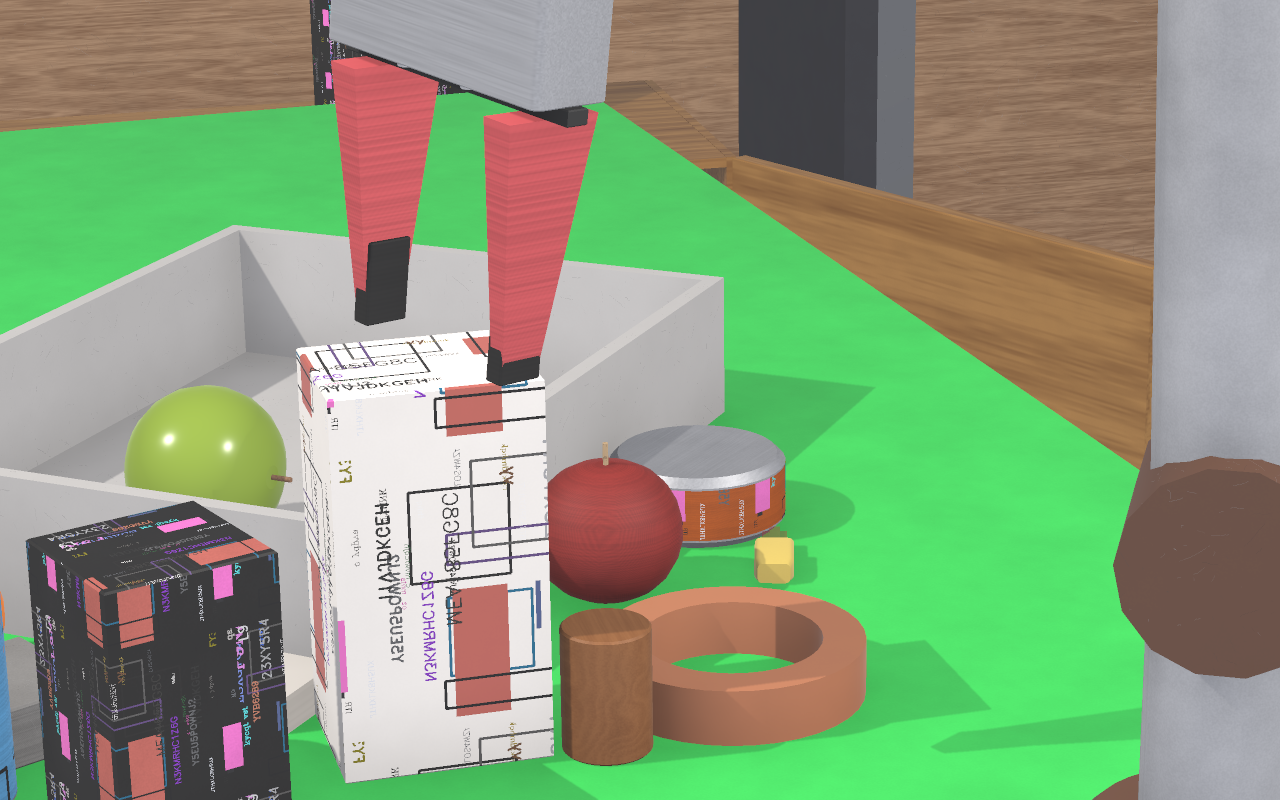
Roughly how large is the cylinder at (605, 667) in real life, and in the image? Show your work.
Actual size ≈ 6.2 cm
Endpoints: (605, 608), (607, 765)
Size in pixels = √((607 - 605)² + (765 - 608)²) = 157 px
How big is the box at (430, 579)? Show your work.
Actual size ≈ 17.2 cm
Endpoints: (418, 336), (441, 770)
Size in pixels = √((441 - 418)² + (770 - 336)²) = 435 px
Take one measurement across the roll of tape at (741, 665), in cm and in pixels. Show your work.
Actual size ≈ 8.8 cm
Endpoints: (652, 670), (865, 660)
Size in pixels = √((865 - 652)² + (670 - 660)²) = 213 px
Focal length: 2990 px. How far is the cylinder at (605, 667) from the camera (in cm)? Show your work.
Depth = focal length · actual size / size in pixels = 2990 · 6.2 / 157 = 118.1 cm
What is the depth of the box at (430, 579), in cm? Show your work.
Depth = focal length · actual size / size in pixels = 2990 · 17.2 / 435 = 118.2 cm
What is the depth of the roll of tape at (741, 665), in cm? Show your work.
Depth = focal length · actual size / size in pixels = 2990 · 8.8 / 213 = 123.5 cm
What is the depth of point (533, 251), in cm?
102.9
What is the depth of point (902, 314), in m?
1.769
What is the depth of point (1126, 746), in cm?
120.0
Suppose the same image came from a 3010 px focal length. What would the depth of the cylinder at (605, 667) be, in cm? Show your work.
Depth = focal length · actual size / size in pixels = 3010 · 6.2 / 157 = 118.9 cm
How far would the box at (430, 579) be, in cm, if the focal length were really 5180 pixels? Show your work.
Depth = focal length · actual size / size in pixels = 5180 · 17.2 / 435 = 204.8 cm
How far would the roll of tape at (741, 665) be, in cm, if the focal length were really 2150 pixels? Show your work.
Depth = focal length · actual size / size in pixels = 2150 · 8.8 / 213 = 88.8 cm
